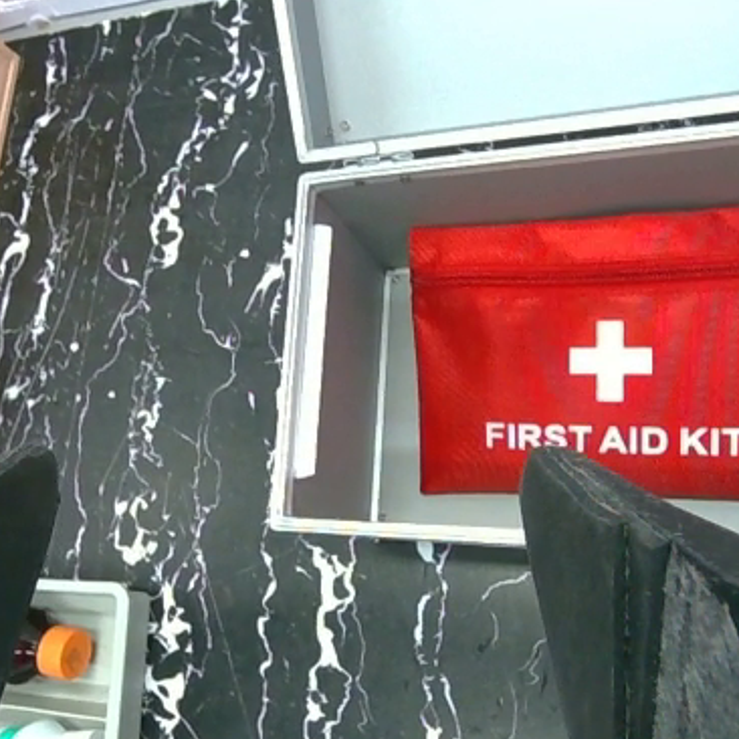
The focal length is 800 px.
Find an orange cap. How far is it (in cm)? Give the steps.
Location: (67, 649)
Edge pixels: (37, 648), (91, 656)
Size in the image = √((91 - 37)² + (656 - 648)²) = 55 px
Actual size ≈ 3.1 cm
Depth = focal length × actual size / size in the image = 800 × 3.1 / 55 = 45.1 cm
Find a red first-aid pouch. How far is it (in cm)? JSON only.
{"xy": [655, 342], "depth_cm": 35.2}
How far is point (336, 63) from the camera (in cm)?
37.0
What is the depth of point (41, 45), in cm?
62.0
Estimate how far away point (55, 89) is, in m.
0.60
